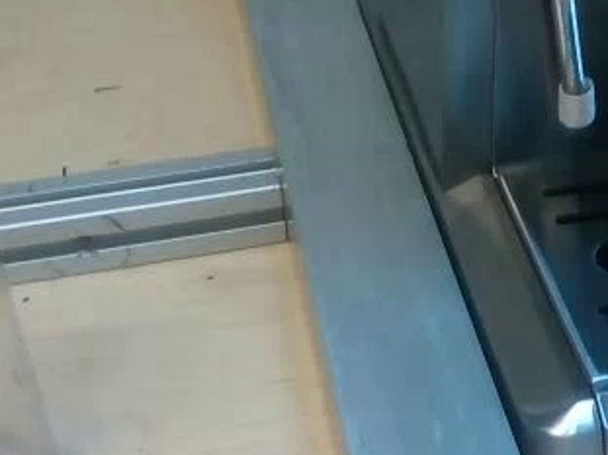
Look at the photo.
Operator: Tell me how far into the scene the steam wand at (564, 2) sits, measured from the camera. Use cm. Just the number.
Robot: 39.8
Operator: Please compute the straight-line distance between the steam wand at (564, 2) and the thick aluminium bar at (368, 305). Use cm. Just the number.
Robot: 11.9
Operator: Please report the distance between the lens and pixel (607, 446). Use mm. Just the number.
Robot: 347
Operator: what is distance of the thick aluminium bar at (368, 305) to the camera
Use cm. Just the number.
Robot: 39.6
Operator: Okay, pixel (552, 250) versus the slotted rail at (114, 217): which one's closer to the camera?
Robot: pixel (552, 250)
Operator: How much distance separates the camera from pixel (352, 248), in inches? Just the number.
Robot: 16.5
